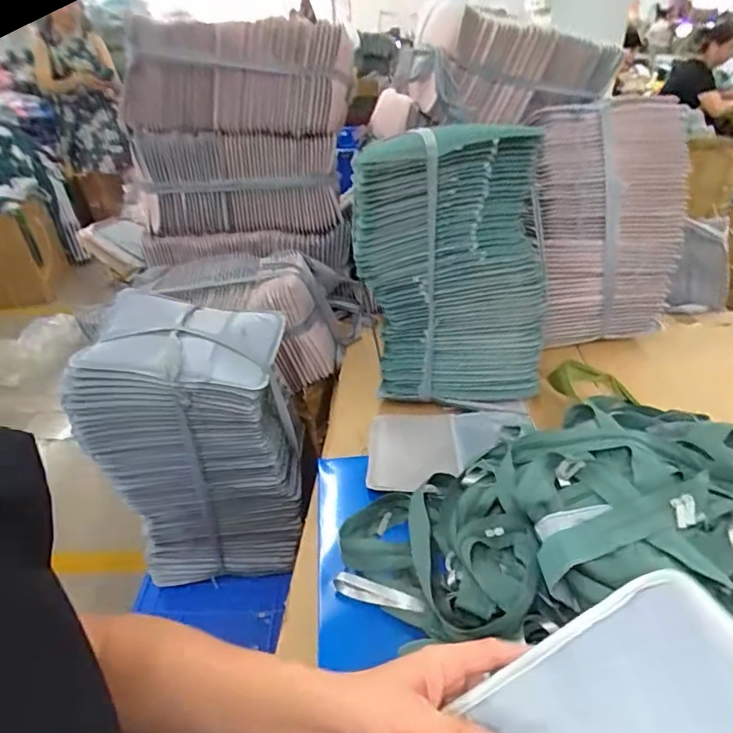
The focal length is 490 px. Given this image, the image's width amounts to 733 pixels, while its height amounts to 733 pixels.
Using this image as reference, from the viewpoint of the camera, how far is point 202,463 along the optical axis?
811 millimetres

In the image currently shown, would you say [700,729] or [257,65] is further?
[257,65]

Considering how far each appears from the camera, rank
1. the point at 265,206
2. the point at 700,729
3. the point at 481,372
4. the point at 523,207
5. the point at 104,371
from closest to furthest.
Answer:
the point at 700,729 → the point at 104,371 → the point at 523,207 → the point at 481,372 → the point at 265,206

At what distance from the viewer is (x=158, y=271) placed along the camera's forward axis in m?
1.190

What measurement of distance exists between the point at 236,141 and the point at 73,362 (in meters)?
0.665

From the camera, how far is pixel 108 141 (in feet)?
7.897

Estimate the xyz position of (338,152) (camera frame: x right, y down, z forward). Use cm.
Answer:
(-7.0, -52.3, 120.9)

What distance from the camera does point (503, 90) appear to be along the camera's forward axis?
104.8 centimetres

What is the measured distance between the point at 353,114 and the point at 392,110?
5.074 ft

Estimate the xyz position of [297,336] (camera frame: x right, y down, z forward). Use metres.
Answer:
(-0.138, -0.059, 0.985)

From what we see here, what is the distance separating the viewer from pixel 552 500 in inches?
22.91

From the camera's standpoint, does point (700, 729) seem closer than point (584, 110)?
Yes

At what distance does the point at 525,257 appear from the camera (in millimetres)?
816

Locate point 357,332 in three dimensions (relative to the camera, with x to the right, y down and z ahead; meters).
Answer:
(-0.022, -0.080, 1.160)

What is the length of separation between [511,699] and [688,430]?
50.9 cm

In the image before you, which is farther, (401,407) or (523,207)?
(401,407)

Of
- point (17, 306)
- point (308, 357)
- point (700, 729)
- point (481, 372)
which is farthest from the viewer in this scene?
point (17, 306)

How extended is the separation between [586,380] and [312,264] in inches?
26.25

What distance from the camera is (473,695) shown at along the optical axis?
365 millimetres

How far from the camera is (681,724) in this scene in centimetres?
32.6

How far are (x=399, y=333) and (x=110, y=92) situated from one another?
2.188 metres

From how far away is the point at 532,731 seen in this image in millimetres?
340

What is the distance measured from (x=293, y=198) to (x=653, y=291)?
82.0 centimetres
